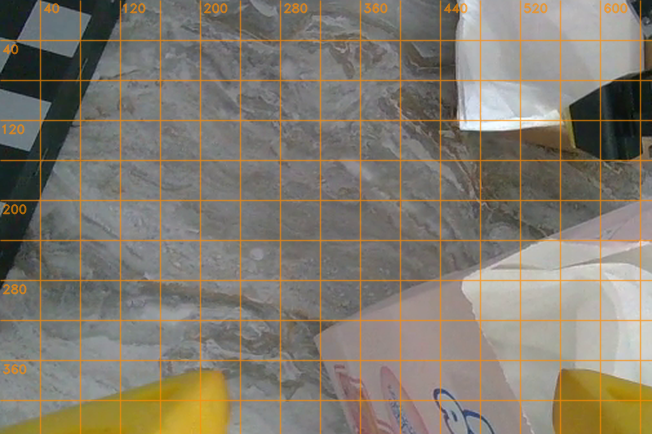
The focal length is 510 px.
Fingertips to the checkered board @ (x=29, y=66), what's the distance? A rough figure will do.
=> It's 0.41 m.
